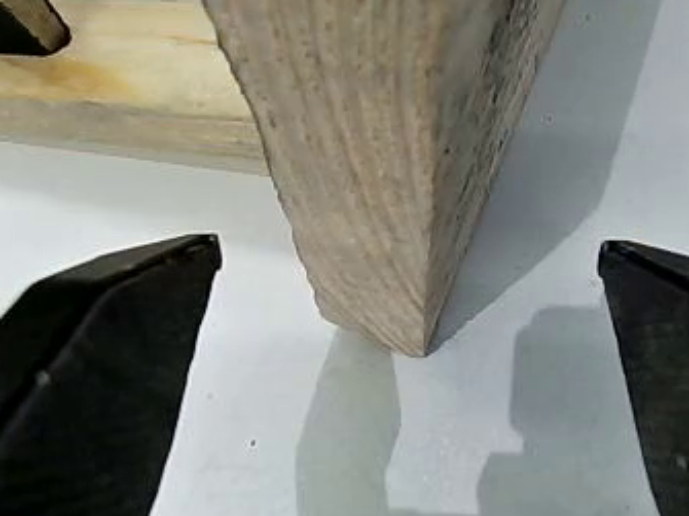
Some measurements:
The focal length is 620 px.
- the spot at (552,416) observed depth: 123 millimeters
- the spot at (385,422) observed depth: 130 millimeters
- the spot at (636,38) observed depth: 164 millimeters
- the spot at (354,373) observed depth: 135 millimeters
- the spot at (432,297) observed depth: 114 millimeters
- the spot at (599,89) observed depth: 158 millimeters
